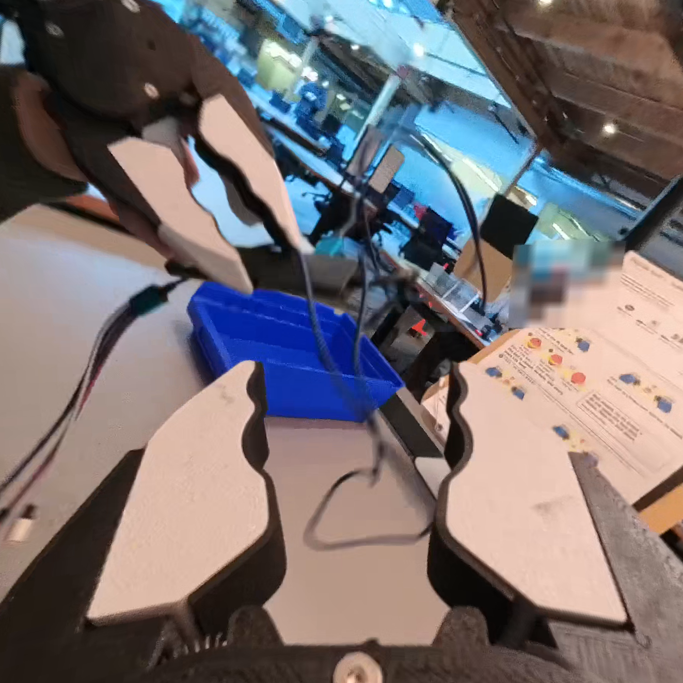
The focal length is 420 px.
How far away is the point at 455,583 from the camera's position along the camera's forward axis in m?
0.067

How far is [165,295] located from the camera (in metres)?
0.306

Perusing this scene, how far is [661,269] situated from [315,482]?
0.635 m

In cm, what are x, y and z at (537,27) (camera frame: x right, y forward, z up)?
(232.2, 527.5, 362.4)

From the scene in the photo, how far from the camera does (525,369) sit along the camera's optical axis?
0.629 m

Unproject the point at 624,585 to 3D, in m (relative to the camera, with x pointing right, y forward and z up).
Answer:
(0.044, 0.059, -0.038)

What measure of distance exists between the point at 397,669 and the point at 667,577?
47mm

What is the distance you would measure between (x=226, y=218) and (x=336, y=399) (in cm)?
66.6

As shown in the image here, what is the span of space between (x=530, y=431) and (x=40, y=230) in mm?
763

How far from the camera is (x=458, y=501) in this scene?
75mm

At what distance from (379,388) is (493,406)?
560 mm

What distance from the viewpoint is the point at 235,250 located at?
0.235 m

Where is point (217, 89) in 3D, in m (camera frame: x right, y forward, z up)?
(-0.066, 0.247, 0.134)

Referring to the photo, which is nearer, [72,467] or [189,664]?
[189,664]

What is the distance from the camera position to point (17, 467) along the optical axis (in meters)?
0.342

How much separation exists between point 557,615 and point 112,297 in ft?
2.211

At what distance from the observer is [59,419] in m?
0.398

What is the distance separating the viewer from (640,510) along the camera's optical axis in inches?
18.82

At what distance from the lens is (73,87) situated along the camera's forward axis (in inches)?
8.35
